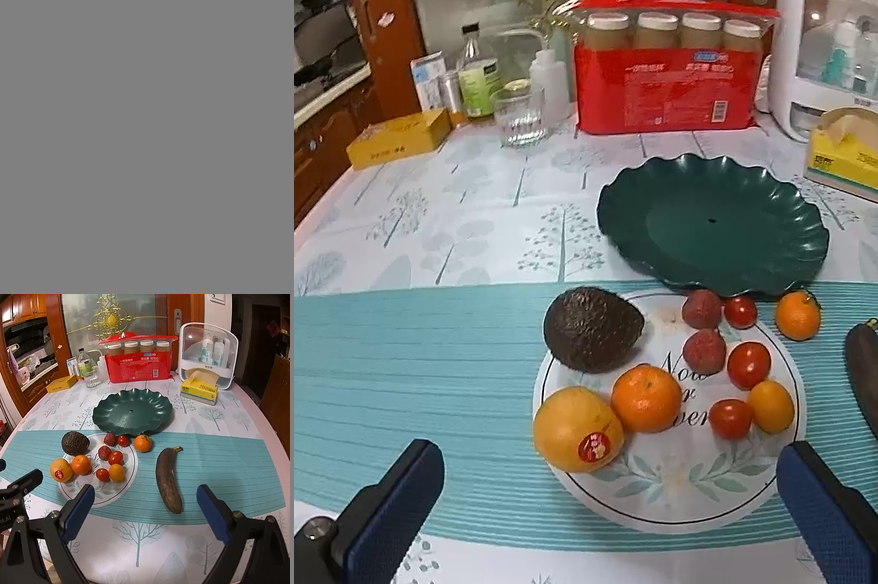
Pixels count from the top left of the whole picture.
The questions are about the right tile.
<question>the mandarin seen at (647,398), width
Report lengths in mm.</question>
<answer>Looks like 47 mm.</answer>
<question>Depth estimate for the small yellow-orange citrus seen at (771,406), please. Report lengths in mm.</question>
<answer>Maybe 247 mm.</answer>
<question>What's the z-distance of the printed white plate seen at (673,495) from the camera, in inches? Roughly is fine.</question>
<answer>I'd say 9 in.</answer>
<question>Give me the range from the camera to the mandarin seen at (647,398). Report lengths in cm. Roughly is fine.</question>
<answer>25 cm from the camera.</answer>
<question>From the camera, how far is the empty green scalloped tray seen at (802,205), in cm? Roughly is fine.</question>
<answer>40 cm.</answer>
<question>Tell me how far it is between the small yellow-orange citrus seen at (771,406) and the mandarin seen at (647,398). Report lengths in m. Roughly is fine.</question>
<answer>My estimate is 0.08 m.</answer>
